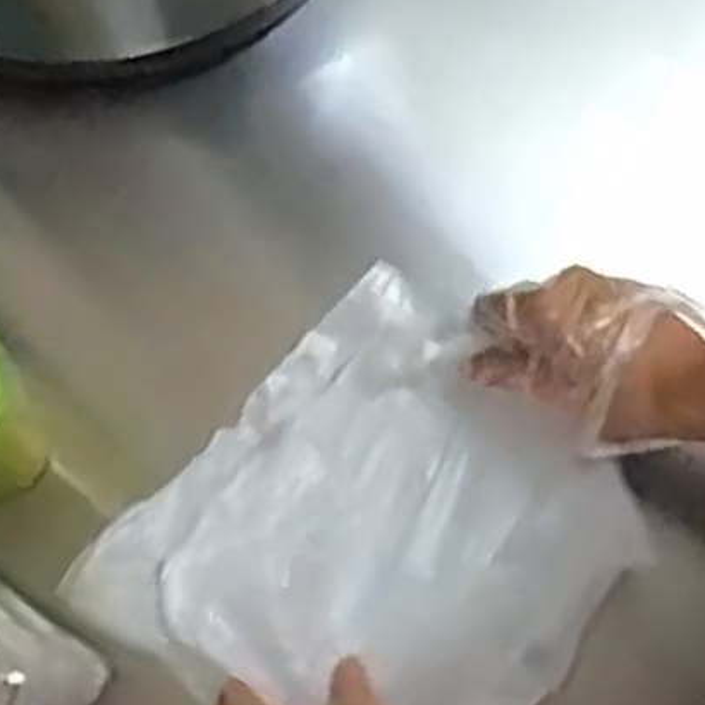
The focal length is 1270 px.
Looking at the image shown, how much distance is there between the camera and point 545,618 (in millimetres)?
658

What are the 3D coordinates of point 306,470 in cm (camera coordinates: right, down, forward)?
(-2.4, 6.2, 66.6)

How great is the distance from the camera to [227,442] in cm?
67.4

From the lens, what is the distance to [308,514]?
66.0 cm

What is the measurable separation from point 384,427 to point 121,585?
15.8 centimetres

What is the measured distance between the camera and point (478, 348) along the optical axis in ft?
2.204

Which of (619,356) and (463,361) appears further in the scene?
(463,361)

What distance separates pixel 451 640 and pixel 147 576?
0.157m

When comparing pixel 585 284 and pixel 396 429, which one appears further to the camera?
pixel 396 429

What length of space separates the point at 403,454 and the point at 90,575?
0.172 m

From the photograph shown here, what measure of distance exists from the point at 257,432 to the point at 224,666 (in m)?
0.120

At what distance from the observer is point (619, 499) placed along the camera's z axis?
2.199 feet

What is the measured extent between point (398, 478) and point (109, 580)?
6.17 inches

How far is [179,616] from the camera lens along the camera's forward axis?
63.3 cm

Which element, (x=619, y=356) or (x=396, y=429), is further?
(x=396, y=429)

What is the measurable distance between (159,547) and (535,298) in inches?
8.86

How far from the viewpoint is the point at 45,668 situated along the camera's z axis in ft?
1.896

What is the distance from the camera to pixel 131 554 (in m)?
0.636

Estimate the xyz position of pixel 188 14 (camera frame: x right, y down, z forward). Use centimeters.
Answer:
(-9.6, -19.8, 73.6)

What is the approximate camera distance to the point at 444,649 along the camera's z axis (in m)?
0.649

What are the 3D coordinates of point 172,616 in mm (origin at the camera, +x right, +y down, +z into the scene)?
(-89, 130, 633)
